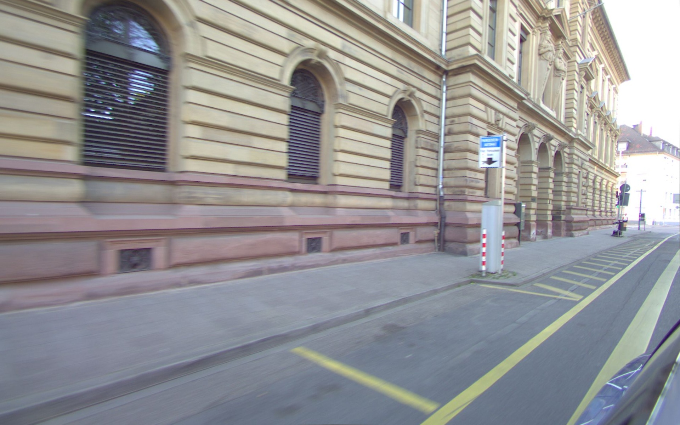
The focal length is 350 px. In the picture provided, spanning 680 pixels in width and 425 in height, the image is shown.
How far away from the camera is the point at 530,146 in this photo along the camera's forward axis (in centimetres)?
1598

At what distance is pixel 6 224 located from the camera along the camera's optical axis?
398 centimetres

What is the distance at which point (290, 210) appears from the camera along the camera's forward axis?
22.9ft

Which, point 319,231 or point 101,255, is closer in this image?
point 101,255

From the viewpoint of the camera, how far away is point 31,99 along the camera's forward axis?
4.29 metres

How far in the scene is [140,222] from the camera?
16.3 ft

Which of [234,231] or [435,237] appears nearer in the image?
[234,231]

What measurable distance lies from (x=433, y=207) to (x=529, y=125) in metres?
7.44

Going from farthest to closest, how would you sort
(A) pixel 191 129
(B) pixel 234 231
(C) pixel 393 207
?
1. (C) pixel 393 207
2. (B) pixel 234 231
3. (A) pixel 191 129

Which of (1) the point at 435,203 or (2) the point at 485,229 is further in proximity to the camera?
(1) the point at 435,203

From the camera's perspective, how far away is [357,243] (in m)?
8.26

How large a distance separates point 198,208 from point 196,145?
98cm

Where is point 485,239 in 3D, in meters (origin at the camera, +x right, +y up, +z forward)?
(3.42, -0.67, 8.01)

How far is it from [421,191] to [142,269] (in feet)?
25.7

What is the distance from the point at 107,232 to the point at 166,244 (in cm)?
81

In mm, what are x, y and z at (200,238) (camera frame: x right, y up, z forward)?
(-2164, -464, 5650)

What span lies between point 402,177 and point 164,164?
6.88 metres

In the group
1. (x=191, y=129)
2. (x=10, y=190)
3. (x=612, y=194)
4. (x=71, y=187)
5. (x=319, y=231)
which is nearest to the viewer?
(x=10, y=190)

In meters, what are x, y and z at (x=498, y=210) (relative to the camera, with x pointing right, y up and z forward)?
(5.61, -0.09, 12.14)

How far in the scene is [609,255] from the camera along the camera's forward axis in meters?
12.6

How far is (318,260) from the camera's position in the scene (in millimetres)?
7394

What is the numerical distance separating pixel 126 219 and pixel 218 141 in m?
1.92

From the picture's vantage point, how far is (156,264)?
5280mm
